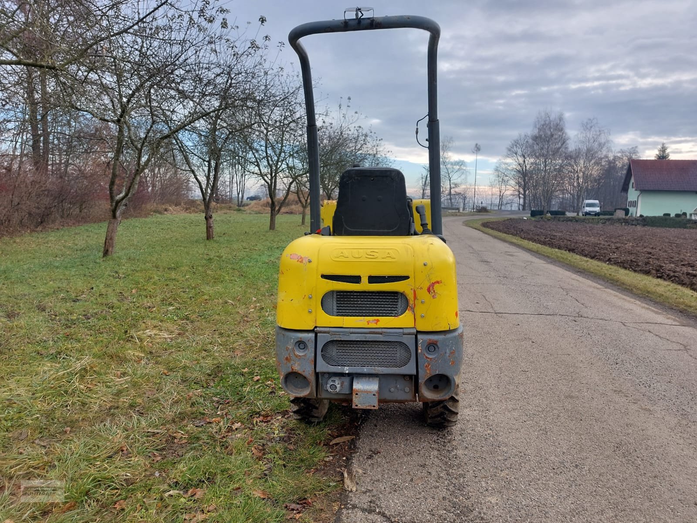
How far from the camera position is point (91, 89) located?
713 cm

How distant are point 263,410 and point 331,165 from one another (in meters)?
22.6

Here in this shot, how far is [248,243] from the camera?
16.8 metres

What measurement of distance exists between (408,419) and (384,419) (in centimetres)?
20

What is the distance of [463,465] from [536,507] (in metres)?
0.56

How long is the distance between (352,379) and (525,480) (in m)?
1.29

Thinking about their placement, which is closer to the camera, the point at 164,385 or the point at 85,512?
the point at 85,512

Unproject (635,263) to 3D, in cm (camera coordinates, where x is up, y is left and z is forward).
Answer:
(-6, -810, 1331)

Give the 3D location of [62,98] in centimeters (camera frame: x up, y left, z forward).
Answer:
(238, 420, 691)

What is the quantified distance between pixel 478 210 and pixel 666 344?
240ft

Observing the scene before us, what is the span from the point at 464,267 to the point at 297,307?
9.74 meters

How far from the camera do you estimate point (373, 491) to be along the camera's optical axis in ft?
9.72

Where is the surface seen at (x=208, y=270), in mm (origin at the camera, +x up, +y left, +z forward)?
(-208, 3114, 10461)

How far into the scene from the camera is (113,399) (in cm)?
414

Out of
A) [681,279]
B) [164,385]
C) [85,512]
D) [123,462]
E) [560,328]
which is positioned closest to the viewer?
[85,512]

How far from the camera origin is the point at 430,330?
10.6 ft

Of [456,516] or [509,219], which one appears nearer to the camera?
[456,516]

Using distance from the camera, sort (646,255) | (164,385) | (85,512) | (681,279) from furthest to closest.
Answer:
(646,255), (681,279), (164,385), (85,512)

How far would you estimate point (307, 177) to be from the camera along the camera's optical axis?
26.1 m

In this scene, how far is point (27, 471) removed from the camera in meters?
3.03

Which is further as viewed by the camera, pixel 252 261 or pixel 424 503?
pixel 252 261

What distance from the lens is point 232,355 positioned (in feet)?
17.5

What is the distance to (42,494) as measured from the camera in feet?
9.20
